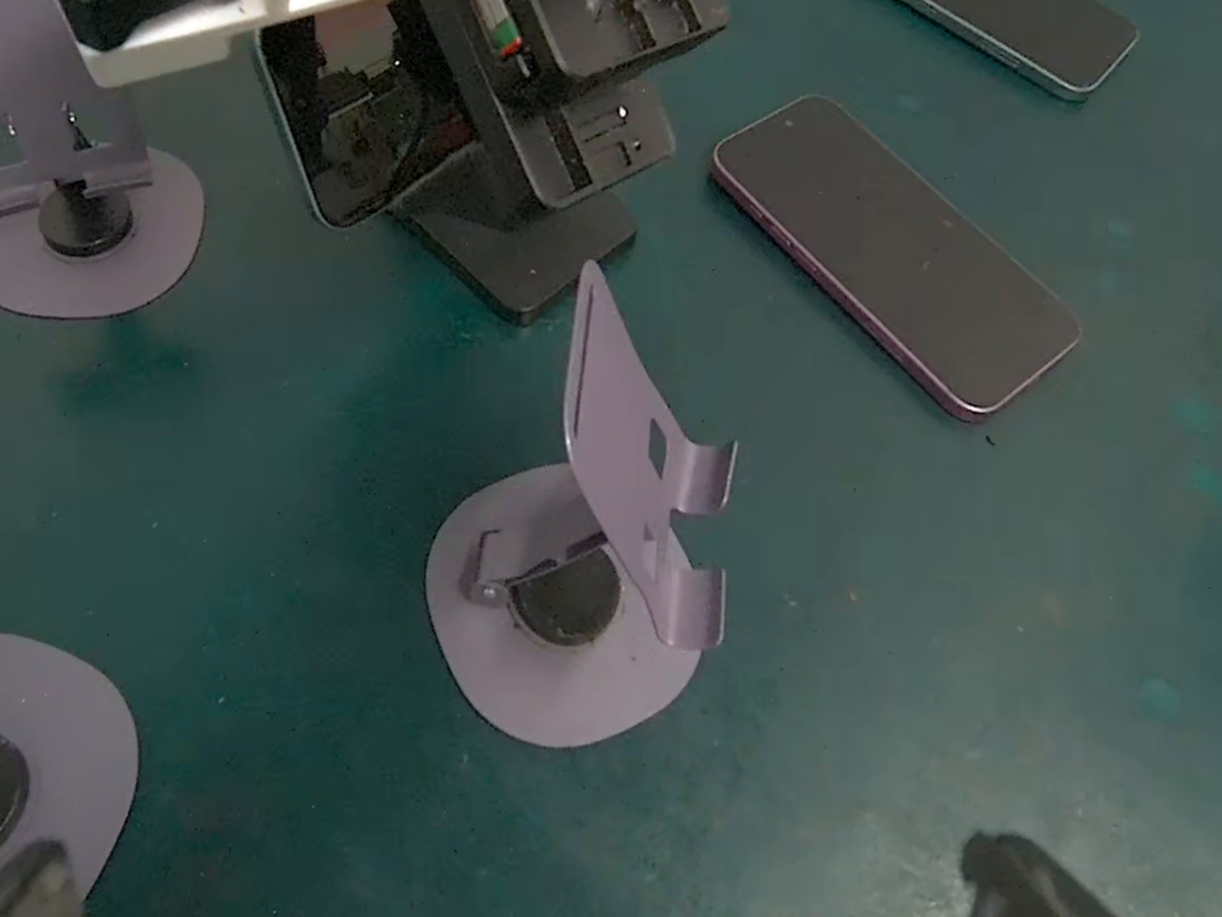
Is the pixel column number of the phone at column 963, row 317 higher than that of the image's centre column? yes
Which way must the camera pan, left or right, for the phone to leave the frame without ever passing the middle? left
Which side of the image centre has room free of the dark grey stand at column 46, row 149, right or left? right
